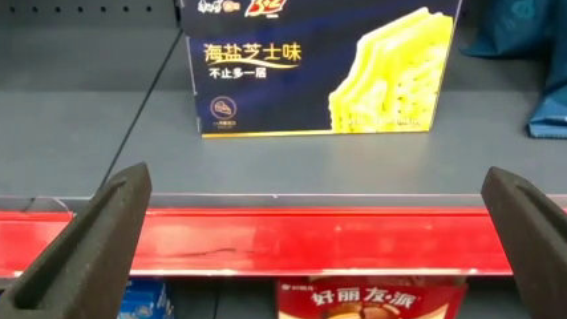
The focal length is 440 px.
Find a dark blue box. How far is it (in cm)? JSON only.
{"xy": [323, 51], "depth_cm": 28.9}
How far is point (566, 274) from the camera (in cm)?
8.8
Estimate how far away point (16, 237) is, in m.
0.255
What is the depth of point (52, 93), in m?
0.354
